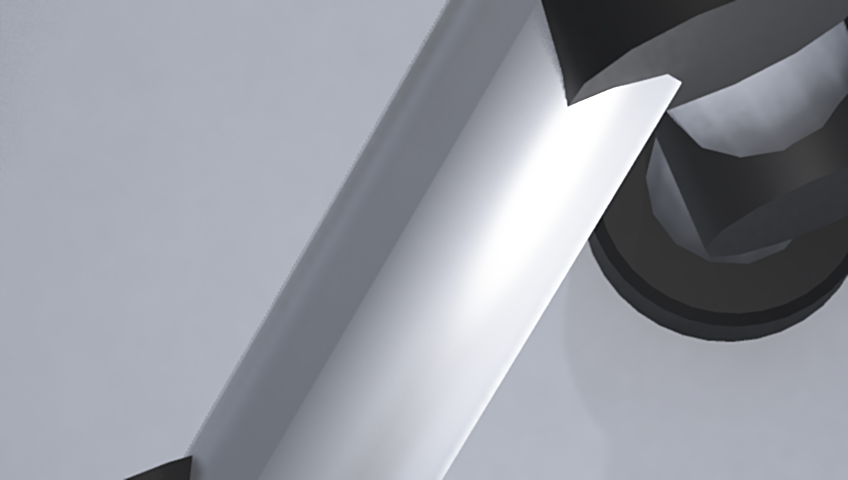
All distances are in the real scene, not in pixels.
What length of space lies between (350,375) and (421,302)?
27 mm

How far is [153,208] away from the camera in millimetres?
1194

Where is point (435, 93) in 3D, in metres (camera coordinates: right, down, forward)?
(0.003, -0.036, 0.797)

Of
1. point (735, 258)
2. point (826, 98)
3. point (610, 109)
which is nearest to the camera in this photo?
point (610, 109)

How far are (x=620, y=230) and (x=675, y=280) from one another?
27 millimetres

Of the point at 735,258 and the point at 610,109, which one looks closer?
the point at 610,109

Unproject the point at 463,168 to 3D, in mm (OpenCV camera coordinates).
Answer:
(10, -18, 793)

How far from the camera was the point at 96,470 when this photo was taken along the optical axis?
117.0cm

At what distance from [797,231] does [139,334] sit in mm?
263

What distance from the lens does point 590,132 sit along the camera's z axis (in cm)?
79.1

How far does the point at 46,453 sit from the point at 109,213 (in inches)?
3.66

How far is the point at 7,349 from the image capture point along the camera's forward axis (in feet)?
3.875

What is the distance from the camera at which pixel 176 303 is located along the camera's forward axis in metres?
1.185

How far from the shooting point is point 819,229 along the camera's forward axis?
1.155m

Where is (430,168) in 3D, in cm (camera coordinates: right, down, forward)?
(0.2, -1.8, 79.6)

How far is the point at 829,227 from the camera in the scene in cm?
115.5

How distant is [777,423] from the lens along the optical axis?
3.850 ft

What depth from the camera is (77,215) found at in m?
1.193

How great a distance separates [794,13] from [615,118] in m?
0.051

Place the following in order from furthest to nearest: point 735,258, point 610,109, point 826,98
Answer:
1. point 735,258
2. point 826,98
3. point 610,109

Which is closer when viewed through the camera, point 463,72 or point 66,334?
point 463,72

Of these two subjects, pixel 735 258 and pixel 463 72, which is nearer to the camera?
pixel 463 72

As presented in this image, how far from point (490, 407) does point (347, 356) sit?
37.2 cm
